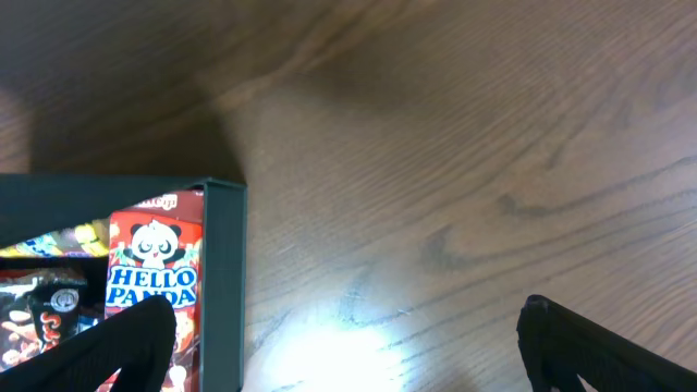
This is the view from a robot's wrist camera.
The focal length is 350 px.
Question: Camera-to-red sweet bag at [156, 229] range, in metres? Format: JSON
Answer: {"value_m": 0.228}

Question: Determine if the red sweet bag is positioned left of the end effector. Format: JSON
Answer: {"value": true}

